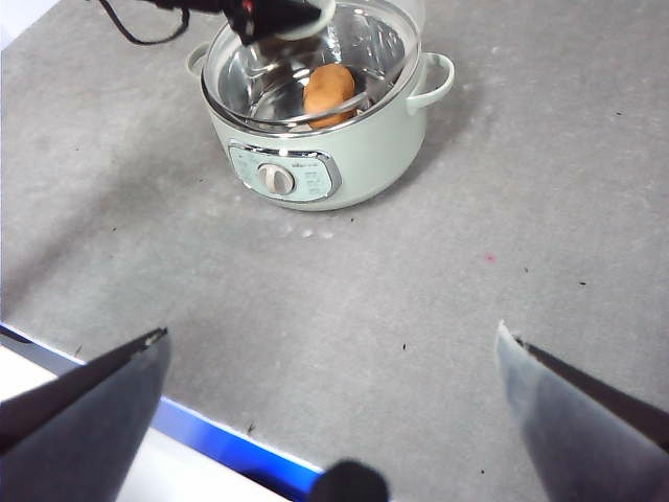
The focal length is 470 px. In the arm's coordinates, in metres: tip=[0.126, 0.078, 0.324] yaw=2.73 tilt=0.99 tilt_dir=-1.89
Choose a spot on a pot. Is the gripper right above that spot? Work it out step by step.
Pot: pixel (345, 166)
Going straight down, the gripper lands at: (389, 498)
Offset right in the picture ≈ -0.027 m
Offset up in the picture ≈ 0.287 m
Picture right, in the arm's axes = (cos(yaw), sin(yaw)) = (cos(2.73), sin(2.73)) = (-0.916, 0.400)
Picture up, in the arm's axes = (-sin(yaw), cos(yaw)) = (-0.400, -0.916)
Move = offset right × picture right + offset up × picture up = -0.027 × (-0.916, 0.400) + 0.287 × (-0.400, -0.916) = (-0.090, -0.274) m
Goal = tip + move = (0.126, 0.078) + (-0.090, -0.274) = (0.036, -0.196) m
Length of the move = √((-0.090)² + (-0.274)²) = 0.288 m
Lined up (within 0.02 m)? 0.288 ≥ 0.02, so no
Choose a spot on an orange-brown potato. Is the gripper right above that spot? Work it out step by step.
Orange-brown potato: pixel (329, 91)
Going straight down, the gripper lands at: (389, 498)
Offset right in the picture ≈ -0.044 m
Offset up in the picture ≈ 0.386 m
Picture right, in the arm's axes = (cos(yaw), sin(yaw)) = (cos(2.73), sin(2.73)) = (-0.916, 0.400)
Picture up, in the arm's axes = (-sin(yaw), cos(yaw)) = (-0.400, -0.916)
Move = offset right × picture right + offset up × picture up = -0.044 × (-0.916, 0.400) + 0.386 × (-0.400, -0.916) = (-0.114, -0.371) m
Goal = tip + move = (0.126, 0.078) + (-0.114, -0.371) = (0.012, -0.293) m
Length of the move = √((-0.114)² + (-0.371)²) = 0.388 m
Lined up (within 0.02 m)? 0.388 ≥ 0.02, so no
